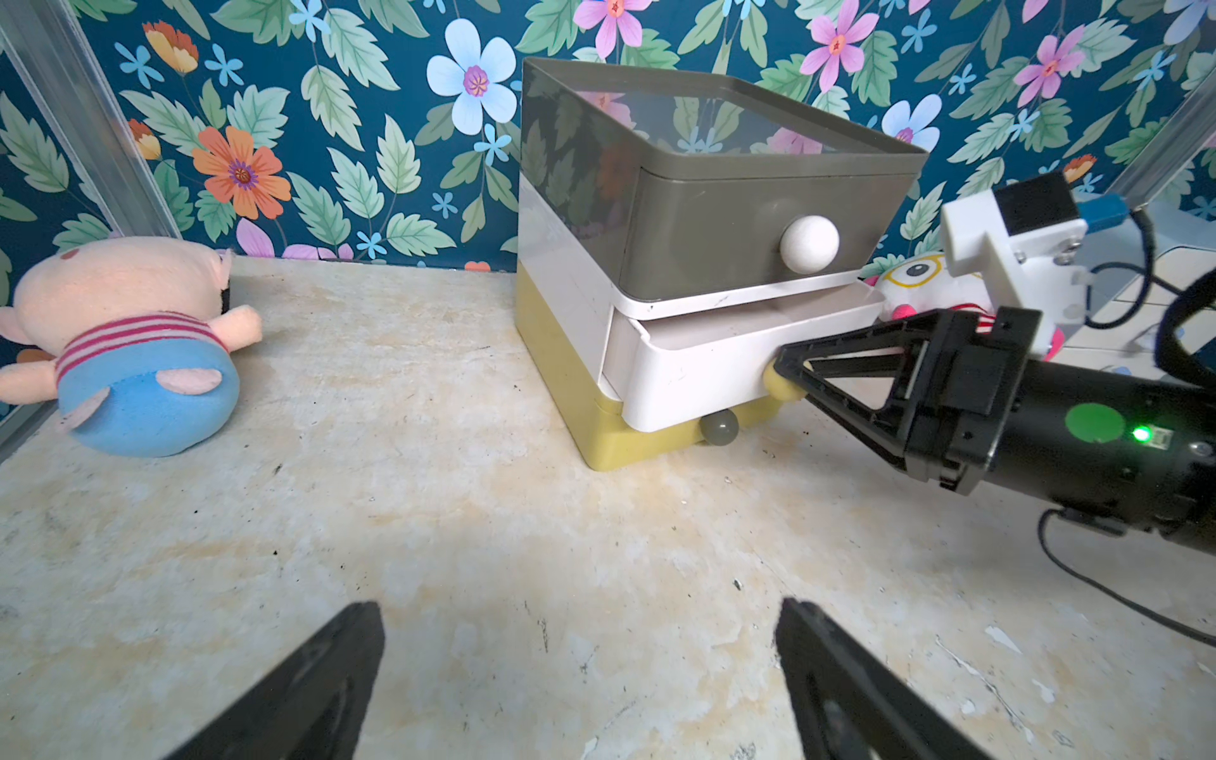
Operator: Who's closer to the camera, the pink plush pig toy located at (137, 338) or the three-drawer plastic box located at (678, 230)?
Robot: Going with the three-drawer plastic box.
